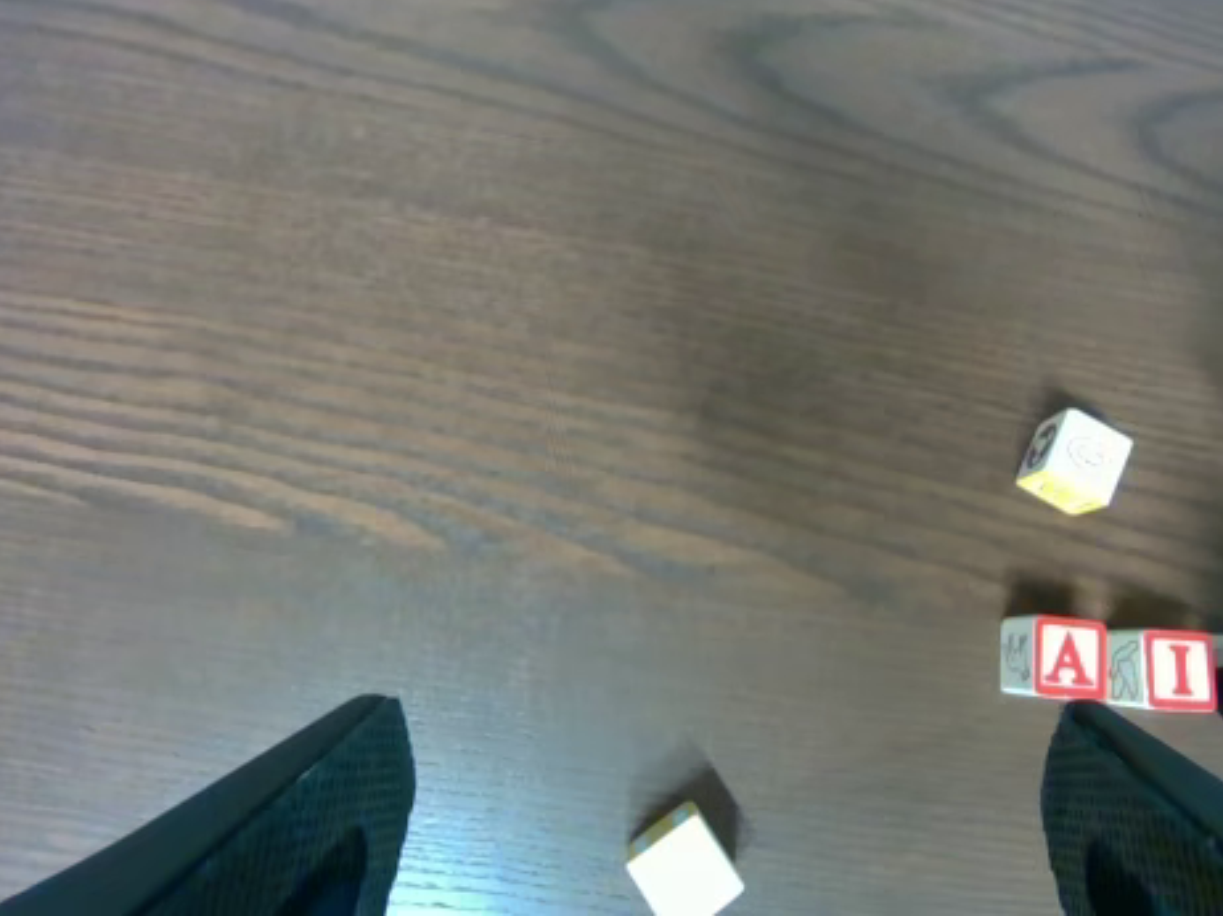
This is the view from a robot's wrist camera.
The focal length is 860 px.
true width of the red-lettered block near (1052, 665): 1.5 inches
sensor-to-red-lettered block near (1052, 665) distance: 12.8 inches
